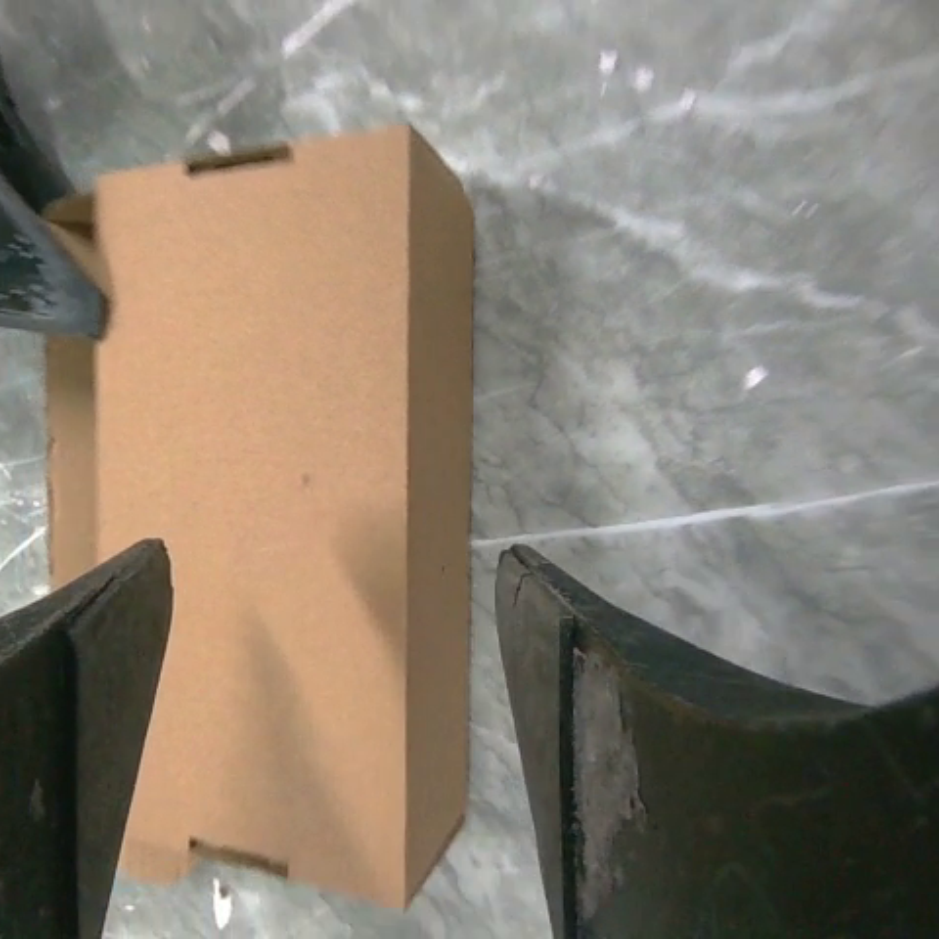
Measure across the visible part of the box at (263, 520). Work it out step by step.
Actual size: about 17.5 cm
Edges: (258, 151), (268, 867)
Size in pixels = sqrt((268 - 258)^2 + (867 - 151)^2) = 716 px
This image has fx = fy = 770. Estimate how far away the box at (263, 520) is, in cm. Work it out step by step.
Distance = focal length * actual size / size in pixels = 770 * 17.5 / 716 = 18.8 cm
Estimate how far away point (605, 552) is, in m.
0.210
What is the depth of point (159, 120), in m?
0.260
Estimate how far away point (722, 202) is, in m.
0.196
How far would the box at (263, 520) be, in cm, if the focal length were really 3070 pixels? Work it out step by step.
Distance = focal length * actual size / size in pixels = 3070 * 17.5 / 716 = 75.0 cm
